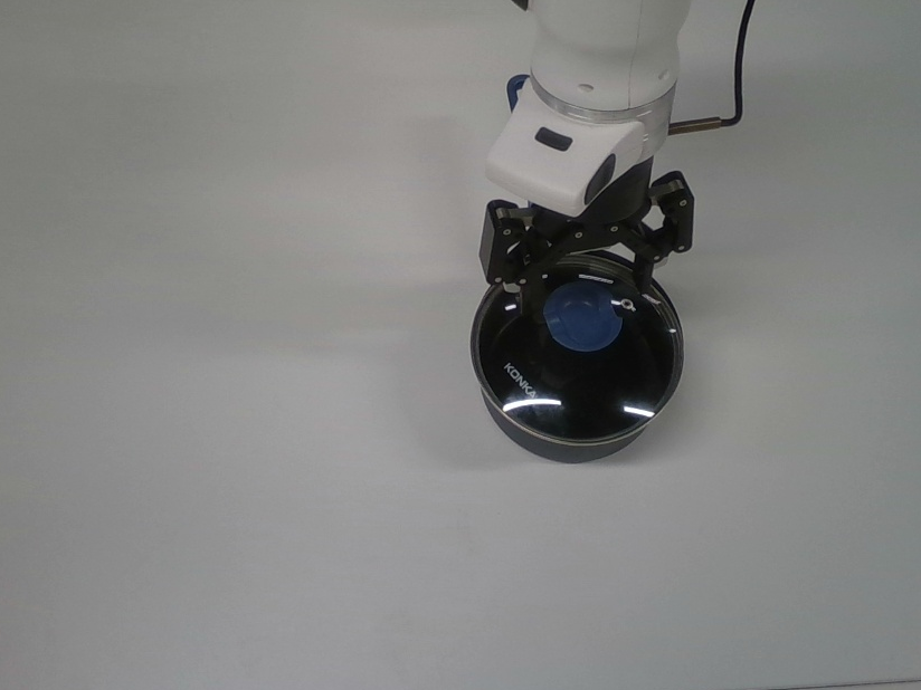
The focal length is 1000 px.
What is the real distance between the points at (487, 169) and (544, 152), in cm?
3.5
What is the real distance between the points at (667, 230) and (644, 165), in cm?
11.5
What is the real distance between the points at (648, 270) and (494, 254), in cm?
12.6
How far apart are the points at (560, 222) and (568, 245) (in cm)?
1.7
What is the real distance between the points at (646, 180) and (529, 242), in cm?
10.4
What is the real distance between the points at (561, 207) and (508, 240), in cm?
11.6
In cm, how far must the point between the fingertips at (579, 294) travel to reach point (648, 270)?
5.7
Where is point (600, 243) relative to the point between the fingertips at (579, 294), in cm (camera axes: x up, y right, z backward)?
3.5, 1.1, 5.7
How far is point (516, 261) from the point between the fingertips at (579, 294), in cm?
6.9
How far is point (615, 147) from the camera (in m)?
0.565
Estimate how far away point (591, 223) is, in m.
0.641
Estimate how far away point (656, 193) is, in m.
0.684
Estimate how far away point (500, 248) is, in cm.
67.5
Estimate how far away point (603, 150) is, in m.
0.561
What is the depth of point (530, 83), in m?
0.587
